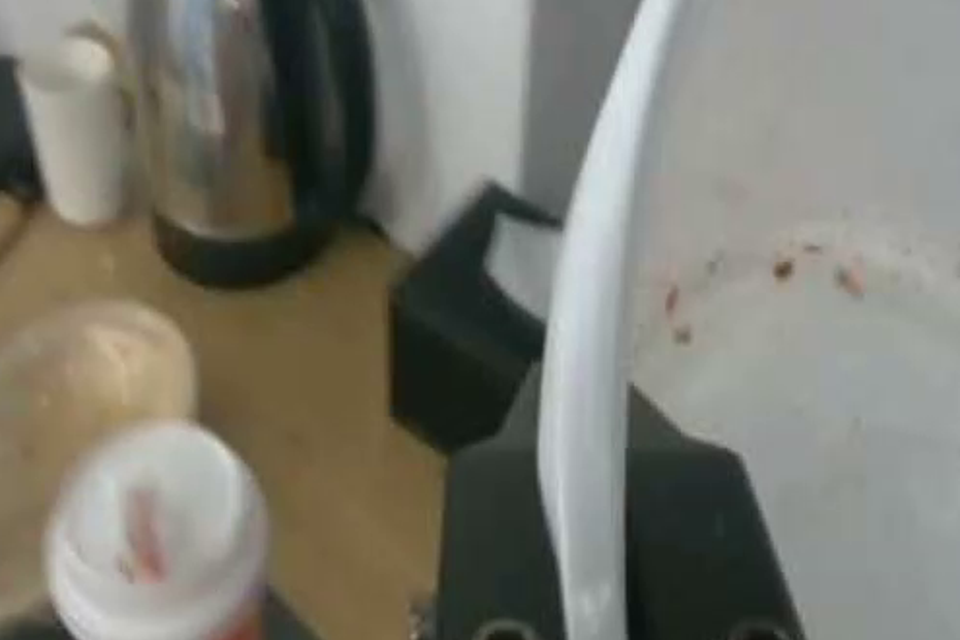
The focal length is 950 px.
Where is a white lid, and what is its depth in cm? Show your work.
Location: (156, 545)
Opposite edges: (77, 468), (232, 623)
Size in the image = sqrt((232 - 77)^2 + (623 - 468)^2) = 219 px
Physical size: about 8.9 cm
Distance from the camera = focal length * physical size / size in the image = 950 * 8.9 / 219 = 38.6 cm
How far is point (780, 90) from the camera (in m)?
0.184
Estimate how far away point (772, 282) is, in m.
0.200
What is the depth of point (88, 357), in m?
0.617
